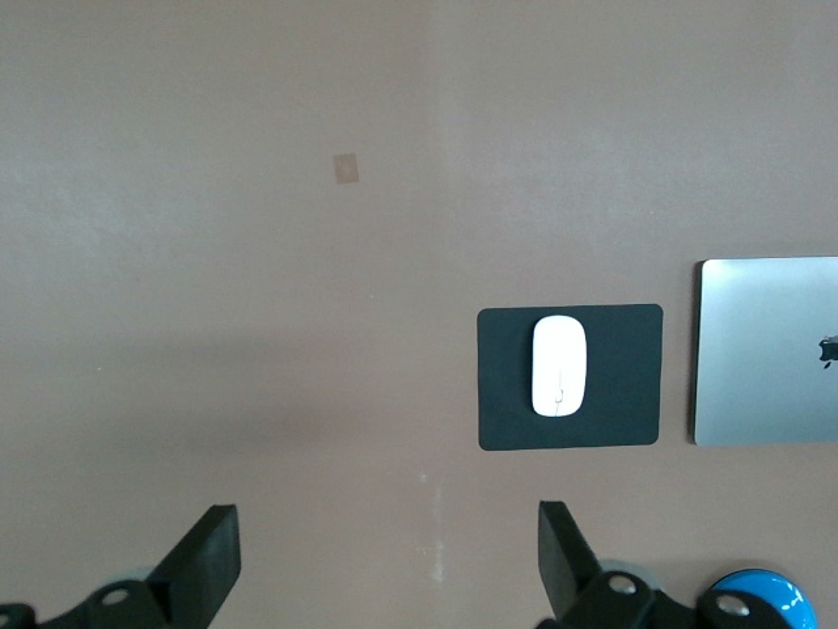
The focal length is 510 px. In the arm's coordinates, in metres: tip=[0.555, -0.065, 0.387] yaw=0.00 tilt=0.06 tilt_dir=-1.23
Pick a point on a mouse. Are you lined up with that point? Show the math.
Mouse: pixel (559, 366)
Spot straight below the gripper: (407, 326)
Error right in the picture ≈ 0.167 m
Error up in the picture ≈ -0.046 m
Picture right, in the arm's axes = (cos(yaw), sin(yaw)) = (cos(0.00), sin(0.00)) = (1.000, 0.000)
Picture up, in the arm's axes = (-sin(yaw), cos(yaw)) = (0.000, 1.000)
Move = error right × picture right + error up × picture up = 0.167 × (1.000, 0.000) + (-0.046) × (0.000, 1.000) = (0.167, -0.046) m
Goal = tip + move = (0.555, -0.065) + (0.167, -0.046) = (0.722, -0.111) m
Length of the move = √(0.167² + (-0.046)²) = 0.173 m
Lined up (within 0.02 m)? 0.173 ≥ 0.02, so no
